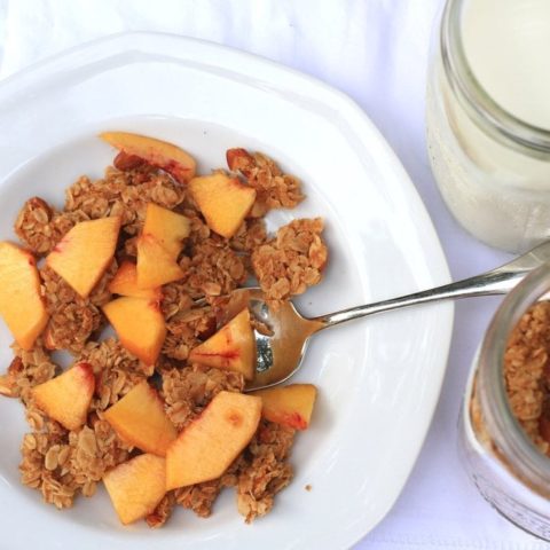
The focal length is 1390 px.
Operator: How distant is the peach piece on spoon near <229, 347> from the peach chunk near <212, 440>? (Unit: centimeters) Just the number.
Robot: 3.8
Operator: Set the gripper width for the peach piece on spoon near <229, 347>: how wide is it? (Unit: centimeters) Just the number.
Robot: 2.6
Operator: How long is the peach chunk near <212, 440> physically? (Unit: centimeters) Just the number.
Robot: 4.7
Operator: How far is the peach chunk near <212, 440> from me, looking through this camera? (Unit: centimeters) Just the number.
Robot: 52.4
